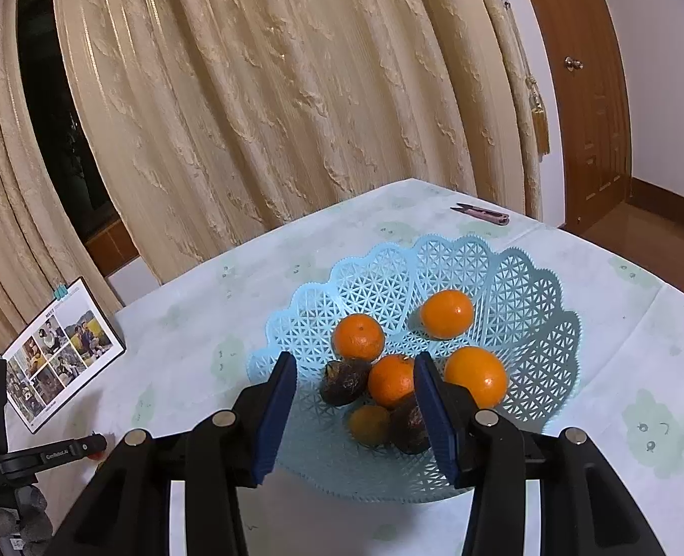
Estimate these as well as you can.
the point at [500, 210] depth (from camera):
0.38 m
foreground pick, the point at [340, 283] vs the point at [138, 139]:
the point at [340, 283]
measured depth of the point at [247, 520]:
0.15 m
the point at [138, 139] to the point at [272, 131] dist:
0.34 m
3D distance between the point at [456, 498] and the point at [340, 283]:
0.19 m
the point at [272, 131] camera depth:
0.69 m
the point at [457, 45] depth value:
0.64 m
